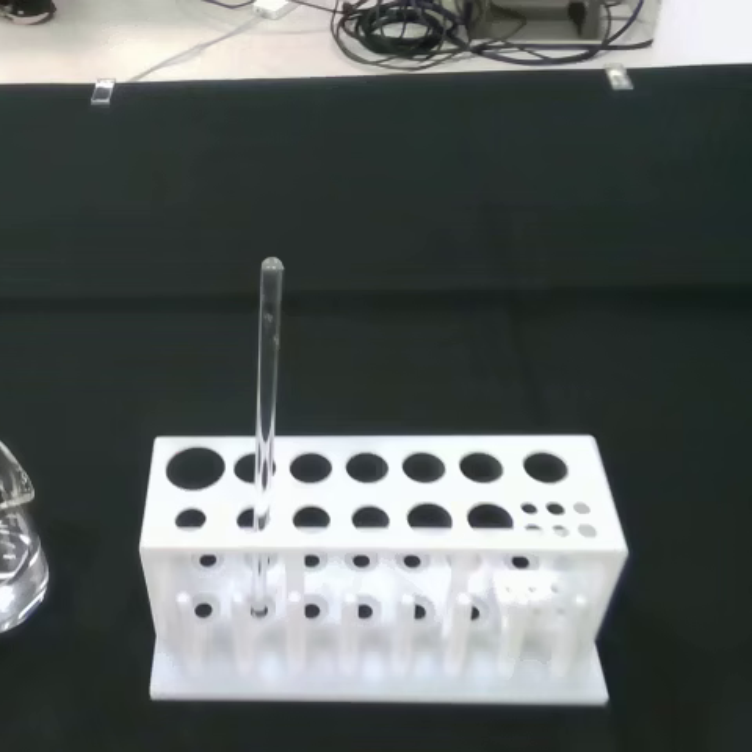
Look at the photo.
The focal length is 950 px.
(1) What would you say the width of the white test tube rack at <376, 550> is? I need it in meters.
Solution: 0.134
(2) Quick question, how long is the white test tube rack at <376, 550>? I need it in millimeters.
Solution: 227
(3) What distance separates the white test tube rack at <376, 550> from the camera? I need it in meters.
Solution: 0.452
